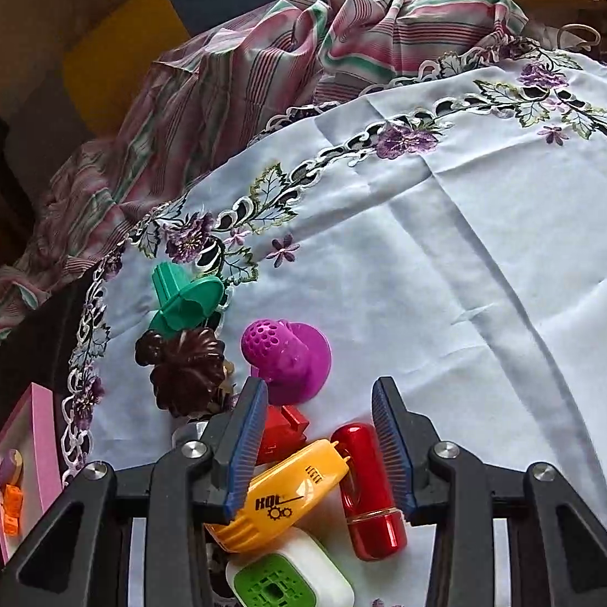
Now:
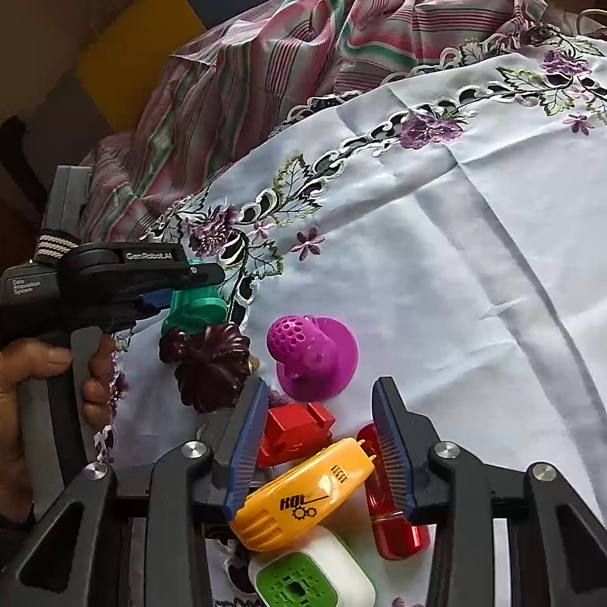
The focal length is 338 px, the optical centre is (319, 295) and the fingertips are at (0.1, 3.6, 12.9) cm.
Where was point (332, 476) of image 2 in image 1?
[307, 477]
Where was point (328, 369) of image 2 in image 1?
[302, 373]
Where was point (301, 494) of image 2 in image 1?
[276, 495]
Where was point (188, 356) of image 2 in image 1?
[163, 360]
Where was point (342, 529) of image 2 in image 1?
[317, 530]
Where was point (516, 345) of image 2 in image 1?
[488, 349]
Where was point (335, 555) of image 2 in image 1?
[312, 556]
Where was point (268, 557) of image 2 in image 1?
[244, 559]
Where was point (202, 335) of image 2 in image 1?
[177, 339]
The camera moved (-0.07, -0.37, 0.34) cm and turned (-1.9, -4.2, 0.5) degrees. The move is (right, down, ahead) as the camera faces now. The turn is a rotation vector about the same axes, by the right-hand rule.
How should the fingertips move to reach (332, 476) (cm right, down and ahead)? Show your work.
Same point in image 1: (307, 477)
Lens distortion: large, but it has little effect on this depth
With the camera's turn undone = (307, 477) rotated by (1.9, 4.2, -0.5) degrees = (333, 463)
Parallax in y = 463 - 476 = -13 px
Pixels from centre = 463 - 295 = 168 px
Depth = (focal length · move down - pixels from centre · move ahead) / parallax = (338 · (-0.37) - 168 · 0.34) / (-13) = (-125.06 - 57.12) / (-13) = -182.18 / (-13) = 14.0 cm
Right of the camera ≈ 0.6 cm
Down from the camera ≈ 8.4 cm
From the fingertips = (right, down, depth) - fingertips = (0.6, 8.4, 14.0) - (0.1, 3.6, 12.9) = (0.5, 4.8, 1.1) cm
Would closing now pinch that exact spot? no
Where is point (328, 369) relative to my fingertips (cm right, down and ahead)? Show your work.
Same point in image 1: (302, 373)
Lens distortion: small
With the camera's turn undone = (302, 373) rotated by (1.9, 4.2, -0.5) degrees = (327, 361)
Parallax in y = 361 - 369 = -8 px, too small to triangulate
Depth by eye ≈ 19.8 cm
Right of the camera = (x - centre x) · depth / focal length = (328 - 319) · 19.8 / 338 = 0.5 cm
Down from the camera = (y - centre y) · depth / focal length = (369 - 295) · 19.8 / 338 = 4.3 cm
From the fingertips = (right, down, depth) - fingertips = (0.5, 4.3, 19.8) - (0.1, 3.6, 12.9) = (0.4, 0.7, 6.9) cm
Would closing now pinch that exact spot? no
